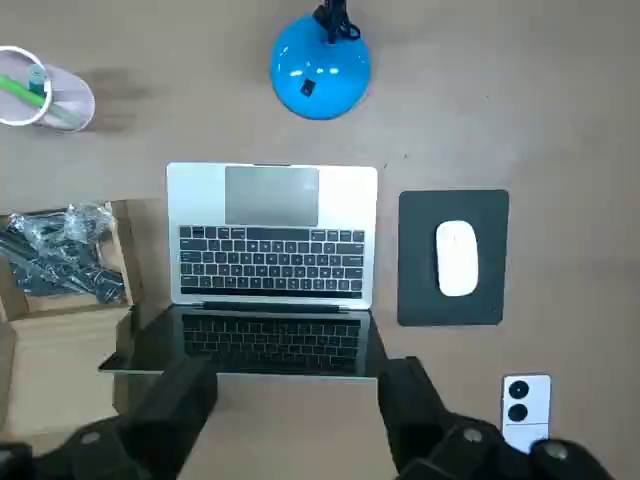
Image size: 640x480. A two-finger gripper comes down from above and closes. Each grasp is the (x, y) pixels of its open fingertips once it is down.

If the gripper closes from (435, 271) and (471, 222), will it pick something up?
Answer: No

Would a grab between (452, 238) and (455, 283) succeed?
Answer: No

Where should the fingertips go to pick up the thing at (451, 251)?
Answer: [[428, 261], [479, 255]]

